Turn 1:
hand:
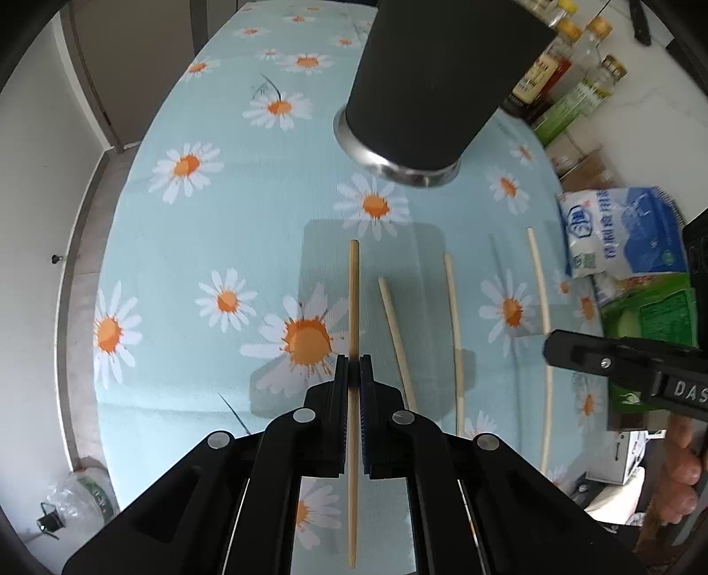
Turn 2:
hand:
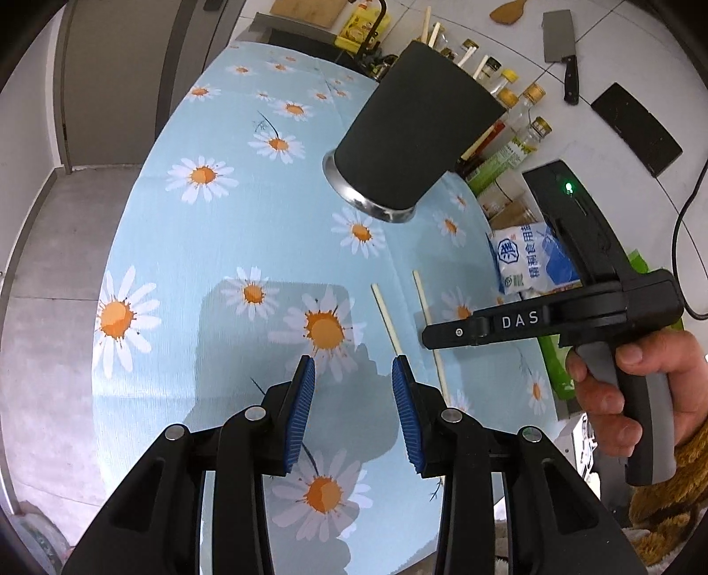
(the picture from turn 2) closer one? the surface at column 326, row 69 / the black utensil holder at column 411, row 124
the black utensil holder at column 411, row 124
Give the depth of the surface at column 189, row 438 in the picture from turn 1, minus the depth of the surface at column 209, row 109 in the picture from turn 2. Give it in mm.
-105 mm
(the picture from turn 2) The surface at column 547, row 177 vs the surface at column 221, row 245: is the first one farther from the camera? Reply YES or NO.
NO
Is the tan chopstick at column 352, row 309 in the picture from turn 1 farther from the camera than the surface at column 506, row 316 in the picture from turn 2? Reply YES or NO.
YES
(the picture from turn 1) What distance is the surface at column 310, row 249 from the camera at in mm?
167 mm
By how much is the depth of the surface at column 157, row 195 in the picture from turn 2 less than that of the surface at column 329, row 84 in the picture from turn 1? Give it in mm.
63 mm
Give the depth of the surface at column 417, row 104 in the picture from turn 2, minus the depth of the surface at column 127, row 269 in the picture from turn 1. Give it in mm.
39 mm
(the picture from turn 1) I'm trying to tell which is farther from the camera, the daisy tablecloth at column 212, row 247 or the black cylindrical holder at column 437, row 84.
the daisy tablecloth
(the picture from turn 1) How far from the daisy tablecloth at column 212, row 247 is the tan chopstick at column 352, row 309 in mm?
96 mm
